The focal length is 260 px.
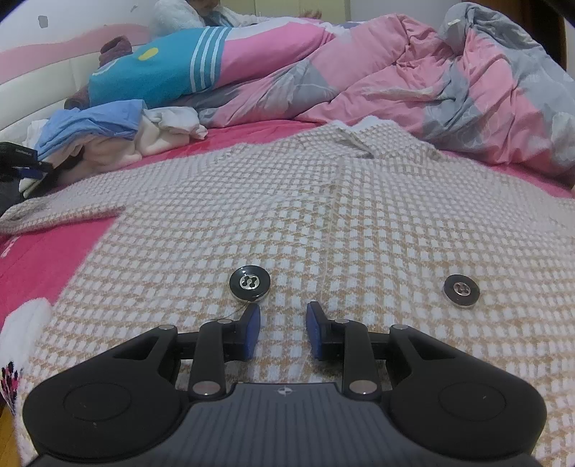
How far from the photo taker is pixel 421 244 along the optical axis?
188 mm

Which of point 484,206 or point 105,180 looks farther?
point 105,180

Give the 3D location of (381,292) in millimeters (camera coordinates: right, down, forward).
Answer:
(56, 27, 148)

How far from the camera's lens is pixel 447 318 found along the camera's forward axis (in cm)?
13.3

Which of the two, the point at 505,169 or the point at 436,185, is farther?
the point at 505,169

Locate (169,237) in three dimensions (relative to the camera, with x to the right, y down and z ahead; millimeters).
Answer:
(-103, -9, 224)

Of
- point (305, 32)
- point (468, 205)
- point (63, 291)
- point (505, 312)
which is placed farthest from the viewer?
point (305, 32)

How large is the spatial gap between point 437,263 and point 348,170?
15.0 cm

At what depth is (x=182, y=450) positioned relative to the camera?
0.120 ft

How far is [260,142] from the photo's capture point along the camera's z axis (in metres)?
0.466

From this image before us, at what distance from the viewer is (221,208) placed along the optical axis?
0.259 meters

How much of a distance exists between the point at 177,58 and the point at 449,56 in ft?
2.286

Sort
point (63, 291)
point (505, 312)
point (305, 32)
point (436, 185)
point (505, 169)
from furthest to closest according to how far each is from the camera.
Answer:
point (305, 32) > point (505, 169) > point (436, 185) > point (63, 291) > point (505, 312)

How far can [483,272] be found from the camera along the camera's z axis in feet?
0.520

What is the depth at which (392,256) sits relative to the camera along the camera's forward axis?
178 millimetres

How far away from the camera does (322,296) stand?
152 mm

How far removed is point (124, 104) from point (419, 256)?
57.7cm

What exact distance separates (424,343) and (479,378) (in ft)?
0.084

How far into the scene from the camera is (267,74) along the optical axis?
58.2 centimetres

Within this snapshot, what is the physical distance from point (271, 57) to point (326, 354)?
691mm

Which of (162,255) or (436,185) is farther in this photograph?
(436,185)

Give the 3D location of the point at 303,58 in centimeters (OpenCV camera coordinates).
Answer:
(4.8, -49.5, 57.7)

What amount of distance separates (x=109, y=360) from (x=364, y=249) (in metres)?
0.167
